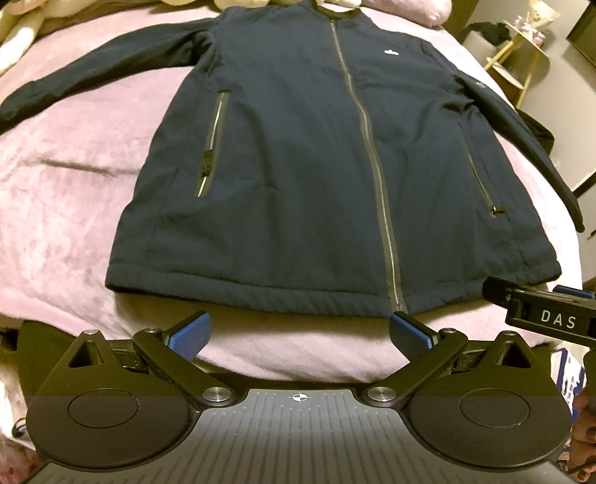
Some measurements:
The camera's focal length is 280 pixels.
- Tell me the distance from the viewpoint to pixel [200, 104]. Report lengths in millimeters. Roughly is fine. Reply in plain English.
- 289 millimetres.
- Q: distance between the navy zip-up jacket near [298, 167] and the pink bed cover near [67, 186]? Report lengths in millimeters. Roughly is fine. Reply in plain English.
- Close to 252 millimetres.
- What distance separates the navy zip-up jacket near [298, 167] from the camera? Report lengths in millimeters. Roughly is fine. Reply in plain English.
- That's 268 millimetres.
